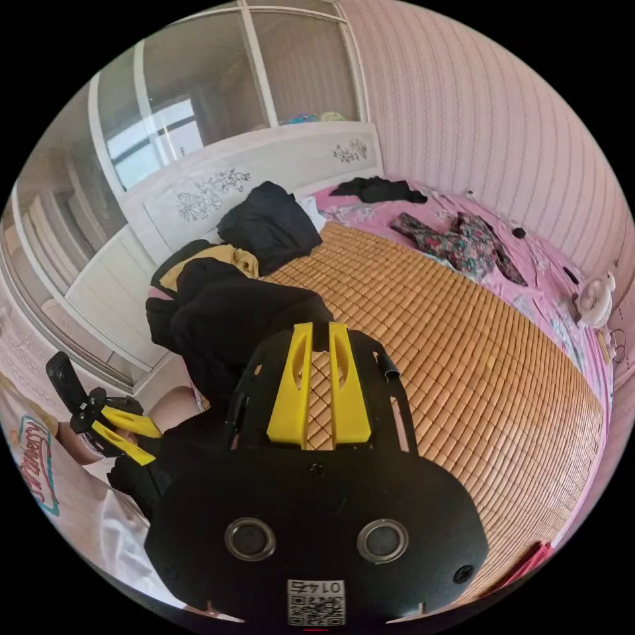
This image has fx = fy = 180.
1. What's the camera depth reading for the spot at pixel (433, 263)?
52.3 cm
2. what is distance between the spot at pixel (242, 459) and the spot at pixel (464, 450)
40.0 cm
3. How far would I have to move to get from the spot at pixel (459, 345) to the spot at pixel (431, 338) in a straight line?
7.2 cm
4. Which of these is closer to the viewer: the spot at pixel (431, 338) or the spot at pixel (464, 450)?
the spot at pixel (464, 450)
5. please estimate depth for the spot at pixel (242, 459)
4.4 cm
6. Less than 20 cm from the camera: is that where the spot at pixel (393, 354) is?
nope
